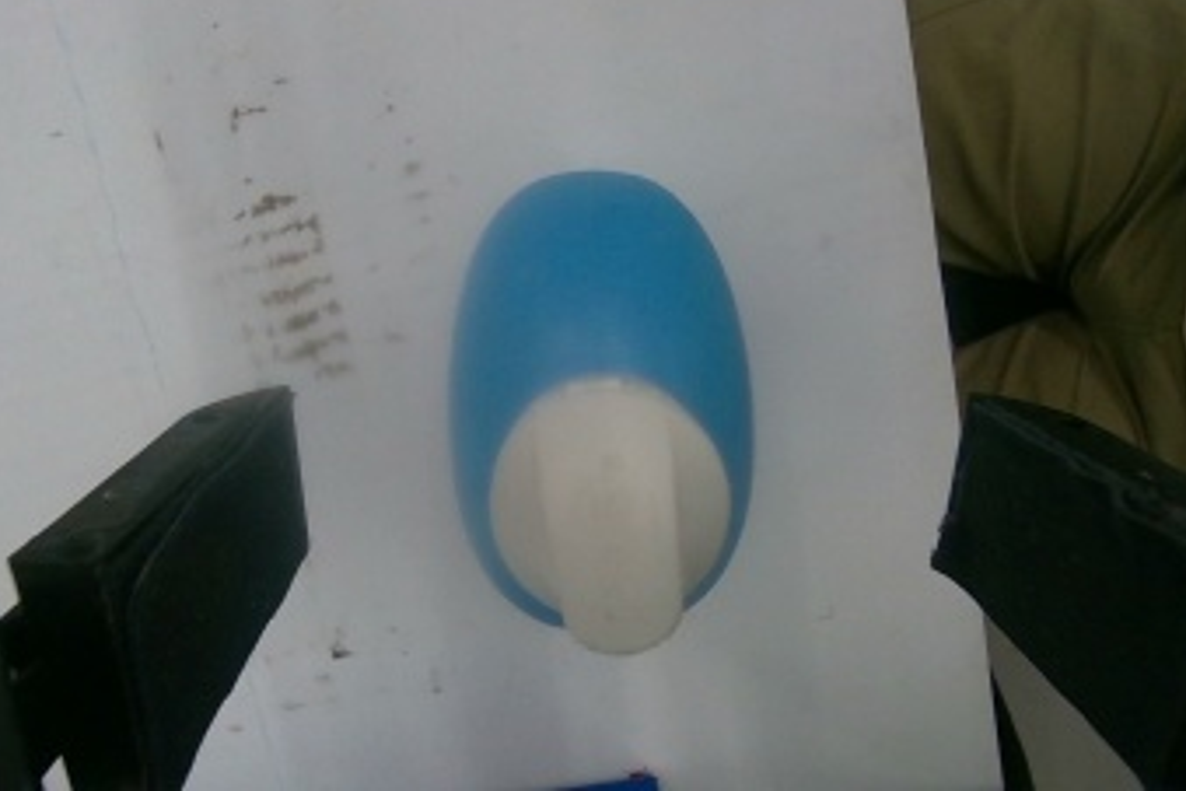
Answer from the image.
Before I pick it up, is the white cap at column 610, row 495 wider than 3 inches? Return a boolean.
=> false
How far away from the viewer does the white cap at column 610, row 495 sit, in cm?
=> 9.4
